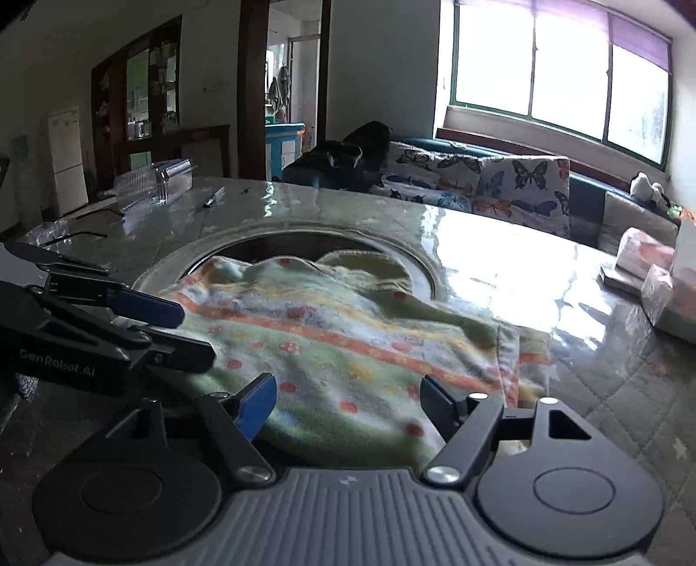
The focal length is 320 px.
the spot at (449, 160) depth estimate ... 168.1 cm
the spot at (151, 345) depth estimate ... 13.7 cm
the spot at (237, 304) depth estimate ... 23.9 cm
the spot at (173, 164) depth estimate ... 53.9 cm
